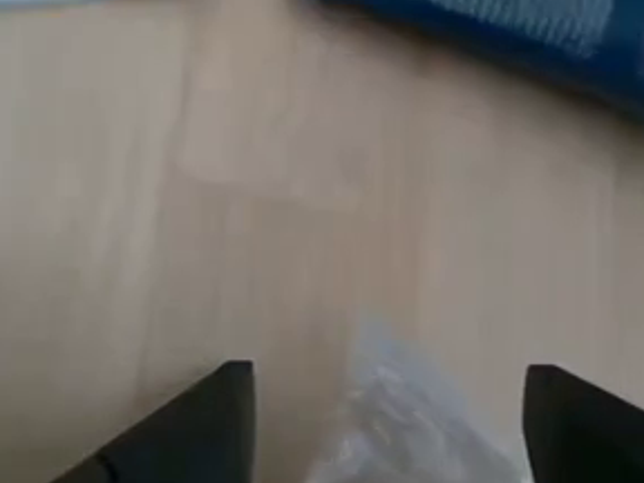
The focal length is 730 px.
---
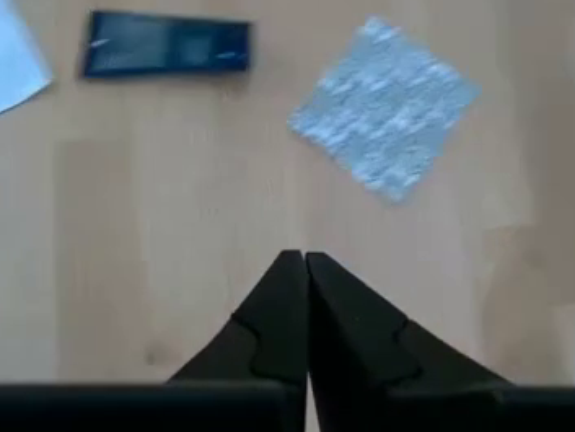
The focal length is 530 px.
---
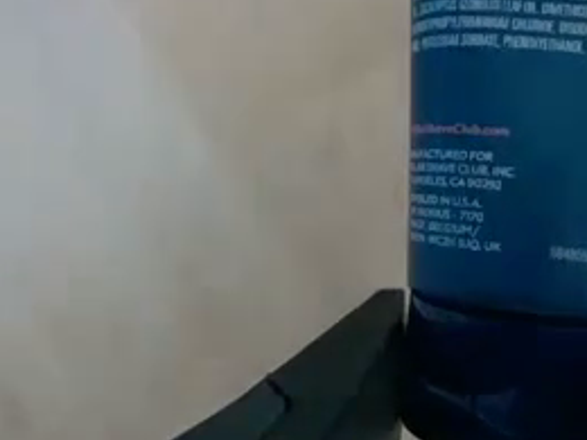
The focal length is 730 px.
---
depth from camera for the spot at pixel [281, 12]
Around 13.4 centimeters.

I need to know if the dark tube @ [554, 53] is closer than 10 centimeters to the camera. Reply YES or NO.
YES.

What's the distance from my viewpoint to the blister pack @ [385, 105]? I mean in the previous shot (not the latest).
The blister pack @ [385, 105] sits about 32.4 centimeters away.

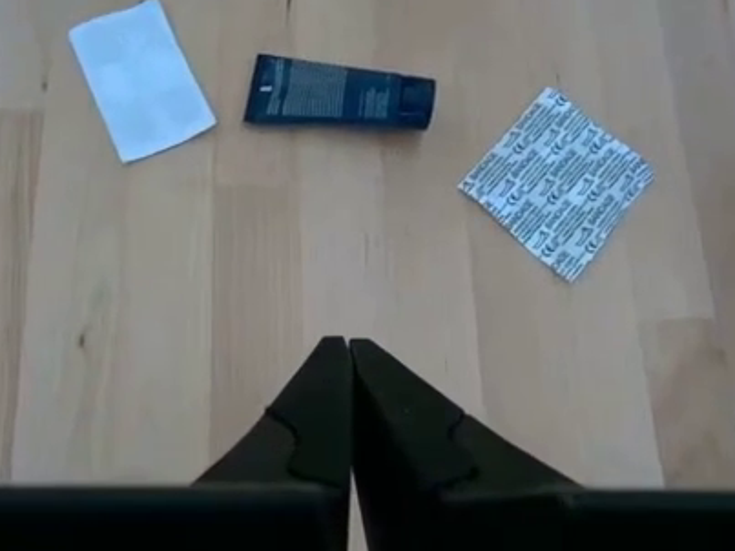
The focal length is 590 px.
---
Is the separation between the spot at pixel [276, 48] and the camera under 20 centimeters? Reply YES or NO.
NO.

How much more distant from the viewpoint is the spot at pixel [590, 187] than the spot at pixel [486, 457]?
29.3 centimeters, approximately.

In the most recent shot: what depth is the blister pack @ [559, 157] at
I'd estimate 36.0 centimeters.

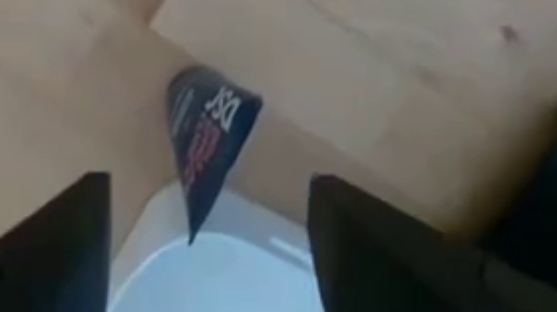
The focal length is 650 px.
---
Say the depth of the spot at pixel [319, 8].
27.6 centimeters or so.

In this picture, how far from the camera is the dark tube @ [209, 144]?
The dark tube @ [209, 144] sits about 19.8 centimeters away.

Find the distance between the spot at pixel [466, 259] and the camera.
The camera is 8.2 centimeters from the spot at pixel [466, 259].

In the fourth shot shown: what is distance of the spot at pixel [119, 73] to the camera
I'd estimate 31.8 centimeters.

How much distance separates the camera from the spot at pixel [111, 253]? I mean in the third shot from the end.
I'd estimate 12.8 centimeters.

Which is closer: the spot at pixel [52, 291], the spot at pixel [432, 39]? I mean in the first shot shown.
It looks like the spot at pixel [52, 291] is nearer.

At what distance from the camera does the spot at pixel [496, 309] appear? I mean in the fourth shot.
Roughly 33.2 centimeters from the viewpoint.

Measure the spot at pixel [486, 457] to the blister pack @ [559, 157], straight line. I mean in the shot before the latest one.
Just about 32.2 centimeters.

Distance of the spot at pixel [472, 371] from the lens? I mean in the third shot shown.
I'd say 8.5 centimeters.

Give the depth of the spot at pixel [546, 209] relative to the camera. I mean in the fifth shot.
It's about 29.6 centimeters away.

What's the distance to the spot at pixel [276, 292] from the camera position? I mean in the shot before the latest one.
Approximately 30.9 centimeters.

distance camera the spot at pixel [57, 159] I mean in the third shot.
The depth is 12.9 centimeters.

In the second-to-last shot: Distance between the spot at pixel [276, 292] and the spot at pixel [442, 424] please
The distance is about 24.2 centimeters.

